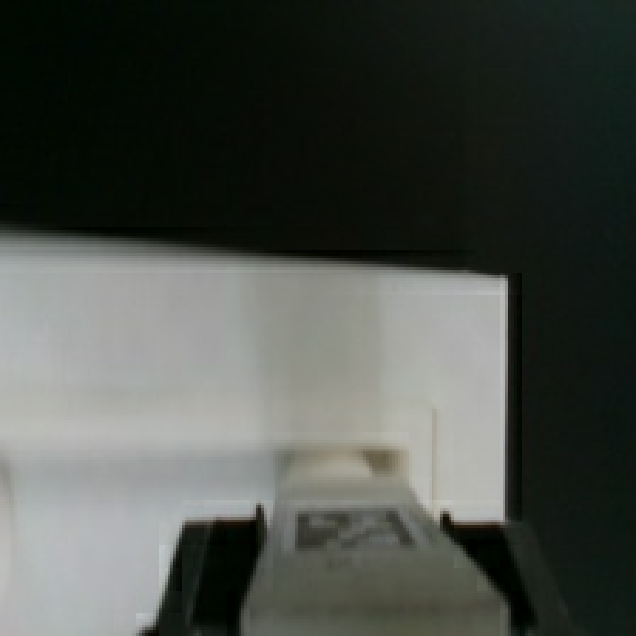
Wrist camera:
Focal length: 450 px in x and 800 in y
Query: Which is the far one, the spot at pixel 185,572 or the spot at pixel 129,222?
(1) the spot at pixel 129,222 (2) the spot at pixel 185,572
Result: (1) the spot at pixel 129,222
Query: What's the z-distance of the spot at pixel 234,359 from the camera?
(1) 28 mm (2) 134 mm (3) 61 mm (4) 13 mm
Result: (2) 134 mm
Query: What is the depth value of the spot at pixel 126,518?
(1) 71 mm (2) 142 mm
Result: (2) 142 mm
Query: what is distance of the spot at pixel 163,44 to the camera
(1) 137 mm (2) 253 mm
Result: (1) 137 mm
